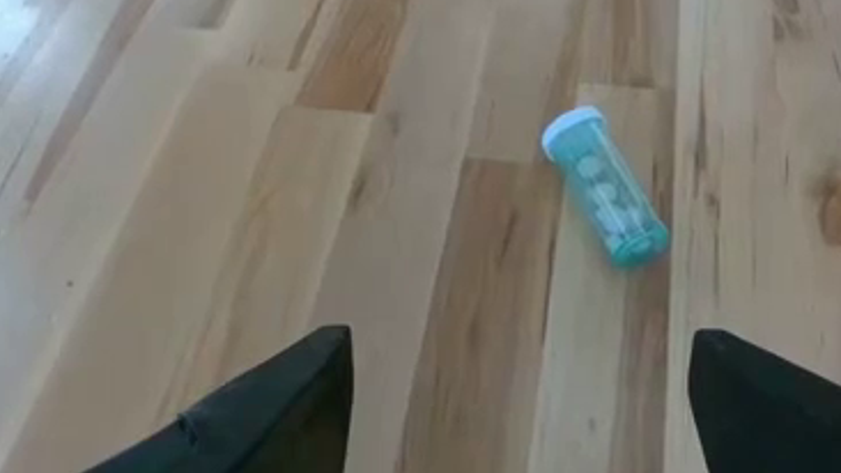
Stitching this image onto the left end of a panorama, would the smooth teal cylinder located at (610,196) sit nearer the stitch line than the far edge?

yes

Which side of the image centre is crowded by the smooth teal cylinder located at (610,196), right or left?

right

